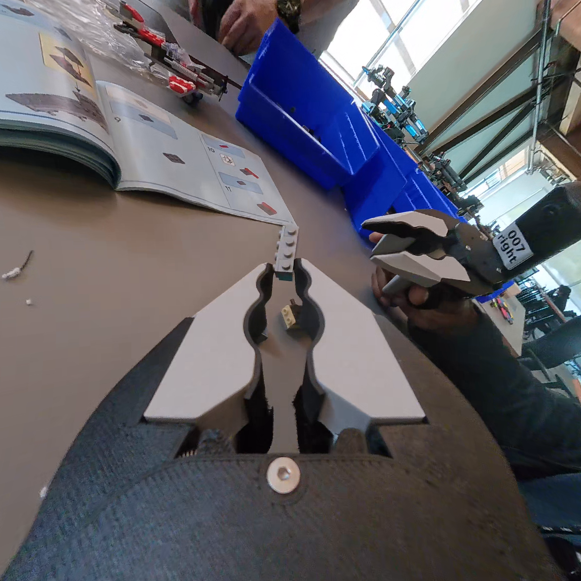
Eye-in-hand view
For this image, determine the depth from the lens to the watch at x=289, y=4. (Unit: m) Approx. 0.525 m.
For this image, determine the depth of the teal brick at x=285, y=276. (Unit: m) Approx. 0.147 m.
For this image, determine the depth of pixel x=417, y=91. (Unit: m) Approx. 3.996 m.
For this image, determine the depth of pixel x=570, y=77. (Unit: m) Approx. 4.573 m.
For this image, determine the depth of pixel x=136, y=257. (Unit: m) Approx. 0.169 m.
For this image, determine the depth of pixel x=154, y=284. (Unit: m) Approx. 0.167 m.
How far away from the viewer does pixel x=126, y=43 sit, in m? Approx. 0.298 m.
